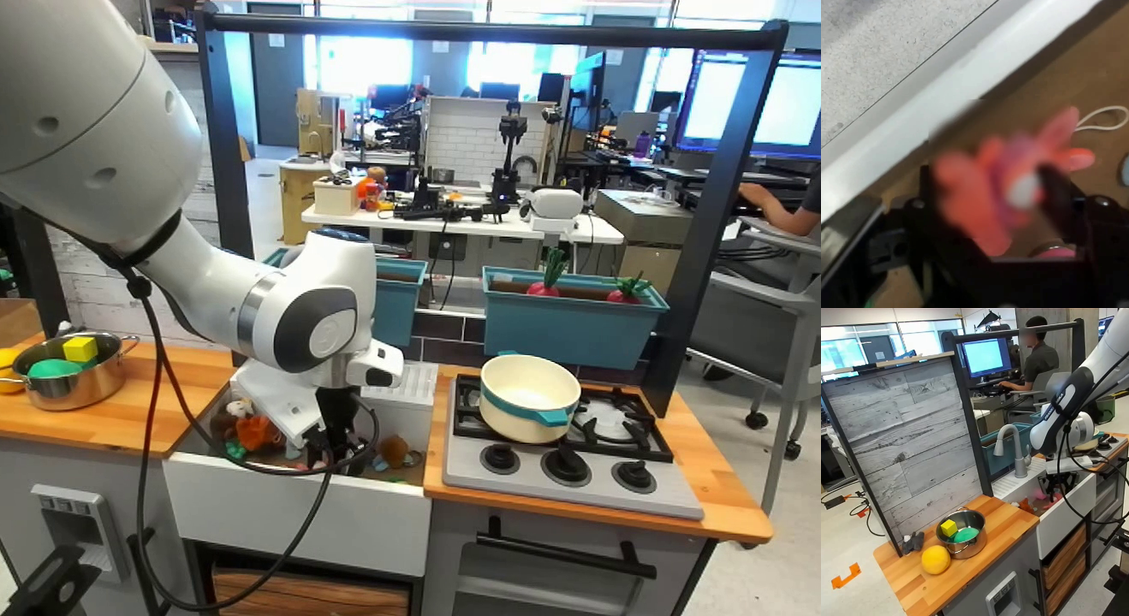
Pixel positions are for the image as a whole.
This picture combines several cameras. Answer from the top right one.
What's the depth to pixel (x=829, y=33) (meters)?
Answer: 0.60
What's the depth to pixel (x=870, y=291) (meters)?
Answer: 0.11
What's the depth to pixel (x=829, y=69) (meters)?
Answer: 0.62
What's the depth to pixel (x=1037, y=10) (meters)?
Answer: 0.10
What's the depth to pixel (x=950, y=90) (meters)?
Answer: 0.10
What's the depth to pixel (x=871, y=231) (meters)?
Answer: 0.11
